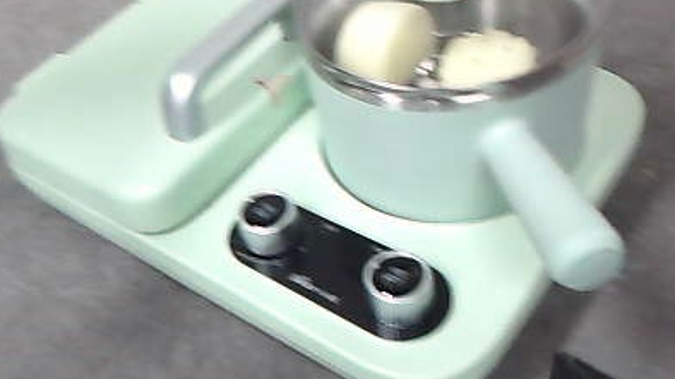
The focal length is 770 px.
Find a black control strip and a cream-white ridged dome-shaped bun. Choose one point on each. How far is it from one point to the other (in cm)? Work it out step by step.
Black control strip: at (322, 268), depth ≈ 41.1 cm
Cream-white ridged dome-shaped bun: at (388, 36), depth ≈ 42.8 cm
Gap in the image plane ≈ 13.2 cm
Depth gap = 42.8 - 41.1 = 1.7 cm
Straight-line distance = √(gap in the image plane² + depth gap²) = √(13.2² + 1.7²) = 13.3 cm
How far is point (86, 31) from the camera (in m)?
0.73
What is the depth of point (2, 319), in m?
0.50
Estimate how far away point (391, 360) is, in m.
0.37
